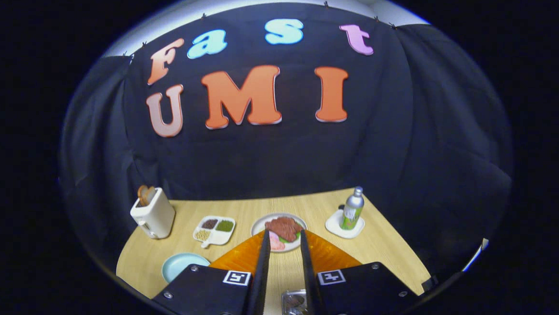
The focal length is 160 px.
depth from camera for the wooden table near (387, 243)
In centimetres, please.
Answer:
roughly 37.0 centimetres
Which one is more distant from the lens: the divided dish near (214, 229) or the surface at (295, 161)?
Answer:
the surface at (295, 161)
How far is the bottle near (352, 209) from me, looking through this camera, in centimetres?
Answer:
roughly 43.6 centimetres
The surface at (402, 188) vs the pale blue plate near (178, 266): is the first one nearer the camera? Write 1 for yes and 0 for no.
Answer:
0
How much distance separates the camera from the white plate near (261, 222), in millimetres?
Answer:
roughly 559 millimetres
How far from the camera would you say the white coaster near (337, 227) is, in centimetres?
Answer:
roughly 49.9 centimetres
